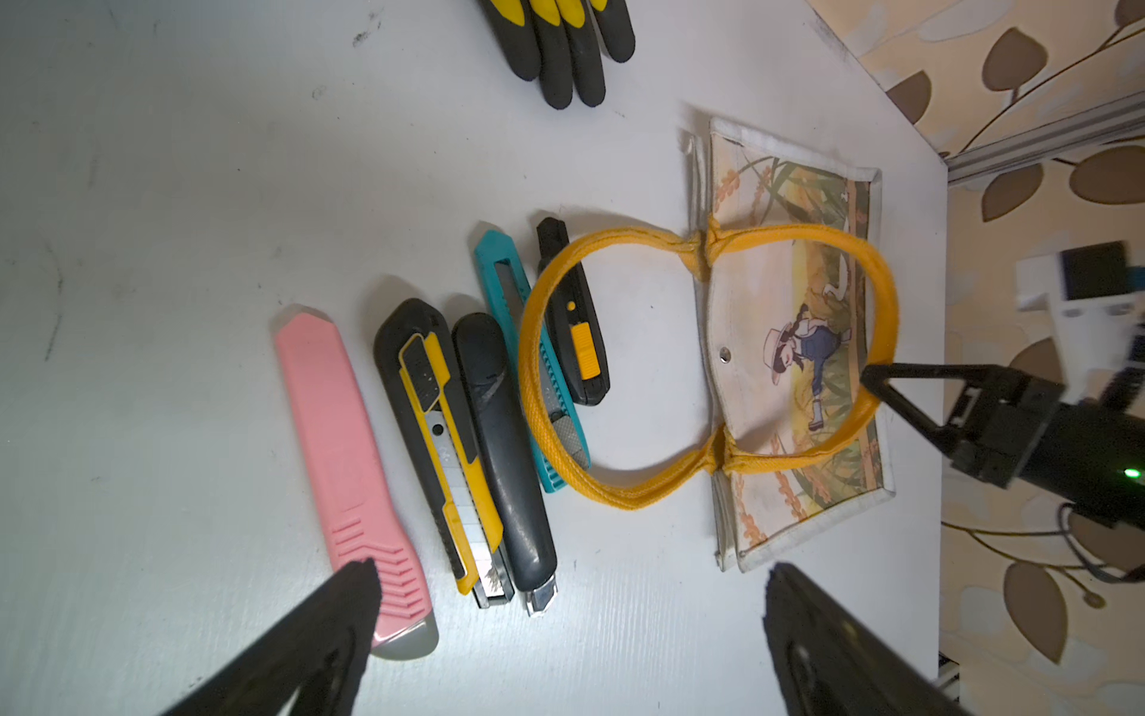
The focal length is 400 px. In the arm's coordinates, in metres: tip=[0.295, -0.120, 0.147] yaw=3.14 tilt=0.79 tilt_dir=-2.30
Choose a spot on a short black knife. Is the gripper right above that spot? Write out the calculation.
Short black knife: at (573, 323)
Where the gripper would land: (437, 489)
Offset right in the image ~ 0.078 m
Offset up in the image ~ 0.081 m
Image right, in the arm's axes = (cos(yaw), sin(yaw)) = (cos(3.14), sin(3.14)) = (-1.000, 0.002)
Image up, in the arm's axes = (-sin(yaw), cos(yaw)) = (-0.002, -1.000)
Move = offset right * image right + offset up * image up = 0.078 * (-1.000, 0.002) + 0.081 * (-0.002, -1.000) = (-0.078, -0.081) m
Target = tip + move = (0.295, -0.120) + (-0.078, -0.081) = (0.217, -0.201) m
Length of the move = sqrt((-0.078)**2 + (-0.081)**2) = 0.112 m
Lined up (within 0.02 m)? 0.112 >= 0.02, so no
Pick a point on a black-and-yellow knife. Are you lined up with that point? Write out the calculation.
Black-and-yellow knife: at (433, 434)
Where the gripper would land: (437, 489)
Offset right in the image ~ -0.002 m
Offset up in the image ~ 0.025 m
Image right, in the arm's axes = (cos(yaw), sin(yaw)) = (cos(3.14), sin(3.14)) = (-1.000, 0.002)
Image up, in the arm's axes = (-sin(yaw), cos(yaw)) = (-0.002, -1.000)
Move = offset right * image right + offset up * image up = -0.002 * (-1.000, 0.002) + 0.025 * (-0.002, -1.000) = (0.002, -0.025) m
Target = tip + move = (0.295, -0.120) + (0.002, -0.025) = (0.297, -0.145) m
Length of the move = sqrt(0.002**2 + (-0.025)**2) = 0.025 m
Lined up (within 0.02 m)? 0.025 >= 0.02, so no
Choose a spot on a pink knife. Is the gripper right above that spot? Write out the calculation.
Pink knife: at (347, 457)
Where the gripper would land: (437, 489)
Offset right in the image ~ -0.038 m
Offset up in the image ~ 0.016 m
Image right, in the arm's axes = (cos(yaw), sin(yaw)) = (cos(3.14), sin(3.14)) = (-1.000, 0.002)
Image up, in the arm's axes = (-sin(yaw), cos(yaw)) = (-0.002, -1.000)
Move = offset right * image right + offset up * image up = -0.038 * (-1.000, 0.002) + 0.016 * (-0.002, -1.000) = (0.038, -0.016) m
Target = tip + move = (0.295, -0.120) + (0.038, -0.016) = (0.333, -0.136) m
Length of the move = sqrt(0.038**2 + (-0.016)**2) = 0.041 m
Lined up (within 0.02 m)? 0.041 >= 0.02, so no
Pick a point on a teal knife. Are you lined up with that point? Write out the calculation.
Teal knife: at (505, 290)
Where the gripper would land: (437, 489)
Offset right in the image ~ 0.037 m
Offset up in the image ~ 0.096 m
Image right, in the arm's axes = (cos(yaw), sin(yaw)) = (cos(3.14), sin(3.14)) = (-1.000, 0.002)
Image up, in the arm's axes = (-sin(yaw), cos(yaw)) = (-0.002, -1.000)
Move = offset right * image right + offset up * image up = 0.037 * (-1.000, 0.002) + 0.096 * (-0.002, -1.000) = (-0.037, -0.096) m
Target = tip + move = (0.295, -0.120) + (-0.037, -0.096) = (0.258, -0.216) m
Length of the move = sqrt((-0.037)**2 + (-0.096)**2) = 0.103 m
Lined up (within 0.02 m)? 0.103 >= 0.02, so no
